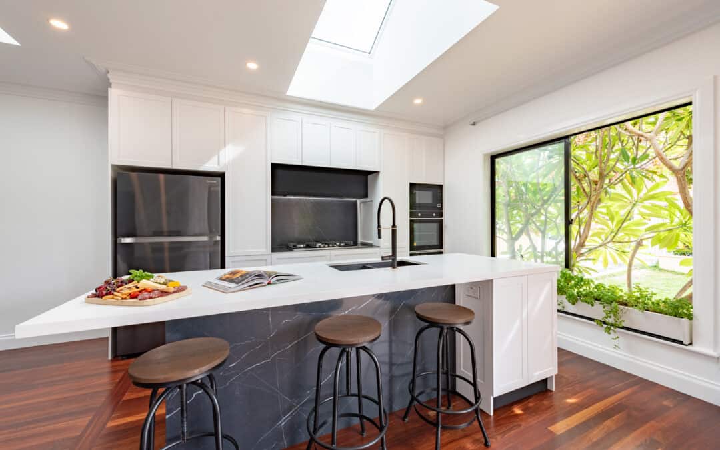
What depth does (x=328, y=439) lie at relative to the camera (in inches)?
67.2

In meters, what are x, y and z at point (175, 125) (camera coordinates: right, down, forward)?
(-1.86, -1.00, 3.06)

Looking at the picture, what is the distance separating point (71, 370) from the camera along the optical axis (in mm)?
2602

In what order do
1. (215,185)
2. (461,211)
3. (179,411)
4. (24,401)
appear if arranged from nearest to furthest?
(179,411) → (24,401) → (215,185) → (461,211)

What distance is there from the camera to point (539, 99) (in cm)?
323

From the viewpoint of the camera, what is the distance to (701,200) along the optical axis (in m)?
2.12

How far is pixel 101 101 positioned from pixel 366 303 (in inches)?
150

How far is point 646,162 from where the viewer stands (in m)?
2.85

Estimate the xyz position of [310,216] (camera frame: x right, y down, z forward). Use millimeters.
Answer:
(-667, -116, 4098)

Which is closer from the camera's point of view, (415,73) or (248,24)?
(248,24)

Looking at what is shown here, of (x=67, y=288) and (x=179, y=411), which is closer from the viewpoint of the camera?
(x=179, y=411)

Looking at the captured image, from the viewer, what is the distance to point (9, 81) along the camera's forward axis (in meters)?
3.05

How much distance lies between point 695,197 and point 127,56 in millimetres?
4557

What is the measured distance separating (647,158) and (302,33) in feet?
10.7

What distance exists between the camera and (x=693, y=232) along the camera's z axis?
86.0 inches

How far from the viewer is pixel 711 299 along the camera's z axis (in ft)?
6.81

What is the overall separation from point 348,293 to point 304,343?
0.46m

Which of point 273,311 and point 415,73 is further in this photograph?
point 415,73

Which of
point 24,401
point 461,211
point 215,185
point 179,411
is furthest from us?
point 461,211

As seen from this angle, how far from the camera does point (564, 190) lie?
125 inches

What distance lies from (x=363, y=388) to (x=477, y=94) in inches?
124

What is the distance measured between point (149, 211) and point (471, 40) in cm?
320

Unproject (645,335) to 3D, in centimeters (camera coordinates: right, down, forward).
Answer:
(227, 88, 243)
